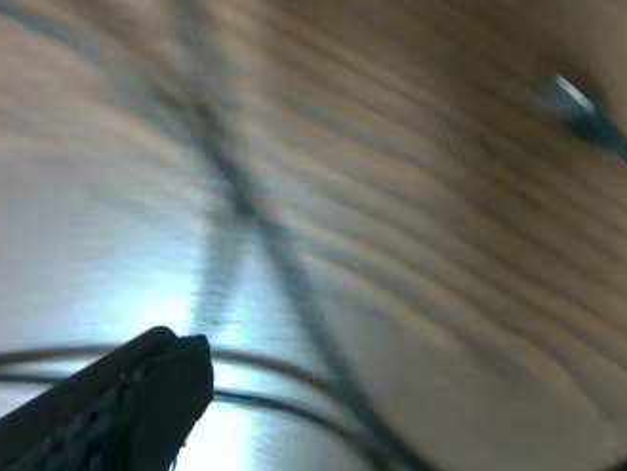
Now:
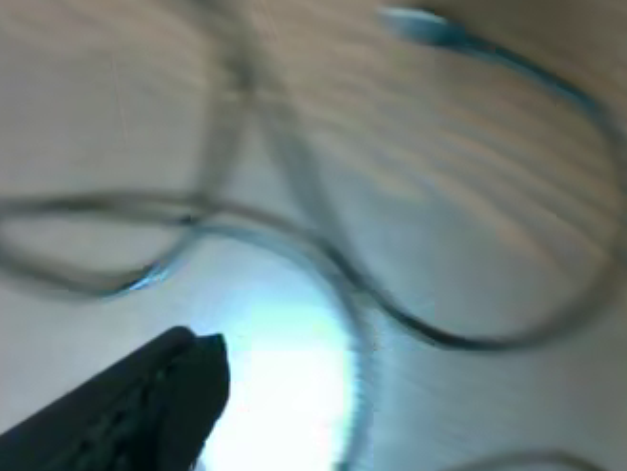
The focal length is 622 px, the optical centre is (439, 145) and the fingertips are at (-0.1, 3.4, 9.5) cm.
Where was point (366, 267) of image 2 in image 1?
[391, 424]
